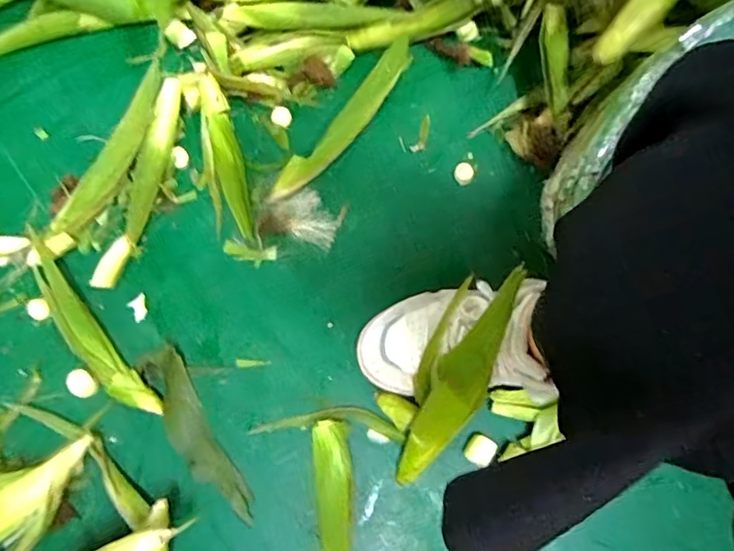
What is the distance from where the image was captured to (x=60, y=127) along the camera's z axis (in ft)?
2.091

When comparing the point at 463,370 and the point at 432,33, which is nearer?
the point at 463,370

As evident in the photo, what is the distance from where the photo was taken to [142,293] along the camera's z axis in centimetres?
57.3

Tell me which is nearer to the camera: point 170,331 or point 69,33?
point 170,331

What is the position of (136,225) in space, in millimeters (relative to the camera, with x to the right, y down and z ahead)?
(-258, -56, 589)

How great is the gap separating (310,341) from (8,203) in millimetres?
393

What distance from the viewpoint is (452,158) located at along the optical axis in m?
0.625

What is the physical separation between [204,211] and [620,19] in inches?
19.61

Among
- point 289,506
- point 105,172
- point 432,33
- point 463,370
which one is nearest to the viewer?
point 463,370

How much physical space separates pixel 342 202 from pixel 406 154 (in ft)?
0.324

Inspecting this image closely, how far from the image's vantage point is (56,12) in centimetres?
65.3

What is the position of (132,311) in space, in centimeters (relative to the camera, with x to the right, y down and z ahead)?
(-25.4, 3.8, 56.9)

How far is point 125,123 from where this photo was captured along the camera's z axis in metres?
0.578

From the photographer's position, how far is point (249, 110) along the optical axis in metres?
0.644

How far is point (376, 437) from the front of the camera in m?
0.532

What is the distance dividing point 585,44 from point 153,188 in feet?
1.754

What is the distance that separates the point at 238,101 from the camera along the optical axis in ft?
2.085

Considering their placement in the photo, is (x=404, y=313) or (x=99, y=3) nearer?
(x=404, y=313)

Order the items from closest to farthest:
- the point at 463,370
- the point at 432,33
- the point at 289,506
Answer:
the point at 463,370, the point at 289,506, the point at 432,33

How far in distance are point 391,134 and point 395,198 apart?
0.083 m

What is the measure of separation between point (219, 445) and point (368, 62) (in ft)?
1.552

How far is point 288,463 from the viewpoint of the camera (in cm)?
52.6

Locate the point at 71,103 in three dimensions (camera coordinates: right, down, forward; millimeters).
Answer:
(-363, -211, 647)
